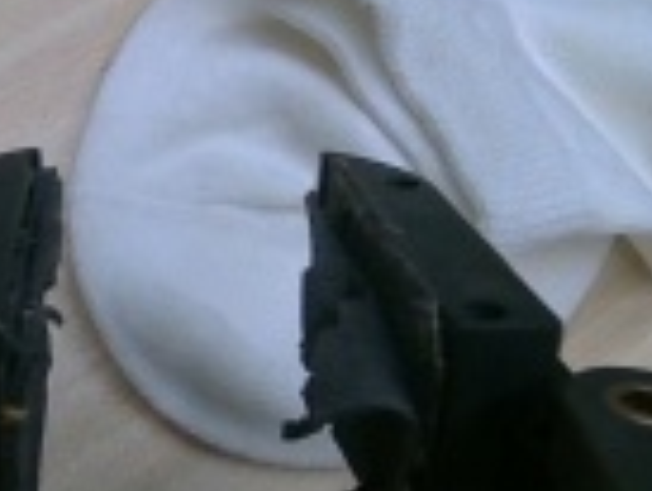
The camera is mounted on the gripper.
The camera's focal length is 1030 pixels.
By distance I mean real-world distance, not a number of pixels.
### What's the straight distance from the spot at pixel <26, 11> over to the spot at pixel <59, 393>?
2.6 inches

### The spot at pixel <173, 331> to the spot at pixel <235, 197>, how far?
1.0 inches

### Now find how far the spot at pixel <83, 97> is from the spot at pixel <273, 283>.
1.7 inches

